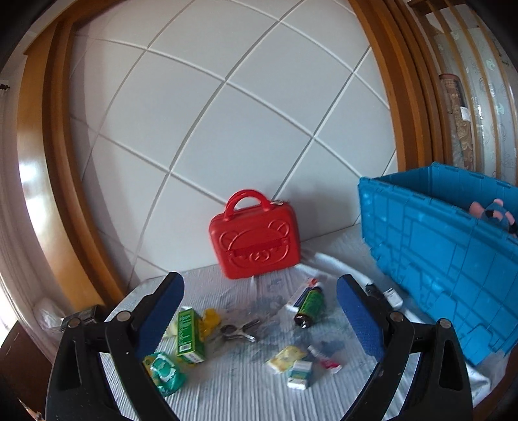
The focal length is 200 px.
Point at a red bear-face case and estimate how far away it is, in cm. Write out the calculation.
Location: (255, 239)
Edges: (211, 243), (296, 220)
Size in the image = sqrt((296 - 211)^2 + (243 - 220)^2) = 88 px
True size ≈ 28.5 cm
Depth = focal length * true size / size in the image = 200 * 28.5 / 88 = 64.8 cm
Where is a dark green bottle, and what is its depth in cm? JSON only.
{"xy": [309, 306], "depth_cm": 44.9}
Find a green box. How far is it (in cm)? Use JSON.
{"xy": [189, 335], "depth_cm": 40.5}
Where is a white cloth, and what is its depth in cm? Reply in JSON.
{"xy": [233, 381], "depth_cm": 32.8}
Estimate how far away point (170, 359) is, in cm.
36.8
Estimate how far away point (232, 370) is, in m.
0.359
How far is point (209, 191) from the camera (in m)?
0.749
